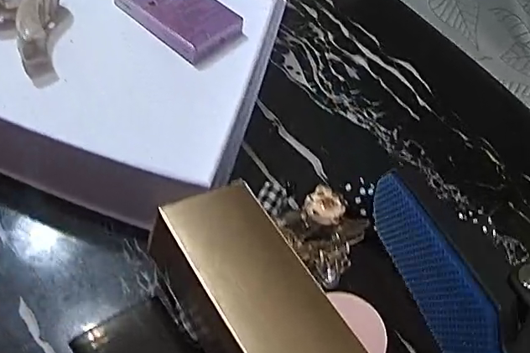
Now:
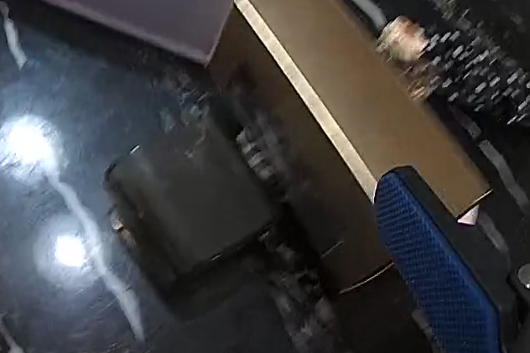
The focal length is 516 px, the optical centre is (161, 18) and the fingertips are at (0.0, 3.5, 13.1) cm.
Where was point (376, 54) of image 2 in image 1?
[294, 228]
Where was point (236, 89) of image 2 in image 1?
[168, 273]
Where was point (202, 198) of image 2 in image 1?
out of view
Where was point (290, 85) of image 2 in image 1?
[200, 284]
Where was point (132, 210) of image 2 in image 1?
out of view
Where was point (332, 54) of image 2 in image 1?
[237, 256]
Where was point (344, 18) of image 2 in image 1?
[260, 206]
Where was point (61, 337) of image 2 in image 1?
out of view
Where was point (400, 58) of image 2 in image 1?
[321, 224]
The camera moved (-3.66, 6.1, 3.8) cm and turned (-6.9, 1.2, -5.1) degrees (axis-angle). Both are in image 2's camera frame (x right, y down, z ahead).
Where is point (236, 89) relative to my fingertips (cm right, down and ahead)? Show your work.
In image 1: (168, 273)
Lens distortion: too large to triangulate
Estimated depth ≈ 17.9 cm
Right of the camera = (x − centre x) × depth ÷ focal length = (236 − 161) × 17.9 ÷ 516 = 2.6 cm
Down from the camera = (y − centre y) × depth ÷ focal length = (89 − 18) × 17.9 ÷ 516 = 2.5 cm
From the fingertips = (right, down, depth) − fingertips = (2.6, 2.5, 17.9) − (0.0, 3.5, 13.1) = (2.6, -1.0, 4.8) cm
Would the fingertips close on that exact spot? no
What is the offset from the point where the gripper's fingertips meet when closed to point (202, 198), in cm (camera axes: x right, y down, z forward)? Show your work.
In image 1: out of view, so can't triangulate
Estimated depth ≈ 15.2 cm
Right of the camera ≈ 1.3 cm
Down from the camera ≈ 5.5 cm
From the fingertips = (right, down, depth) − fingertips = (1.3, 5.5, 15.2) − (0.0, 3.5, 13.1) = (1.3, 2.0, 2.1) cm
Would the fingertips close on that exact spot? no
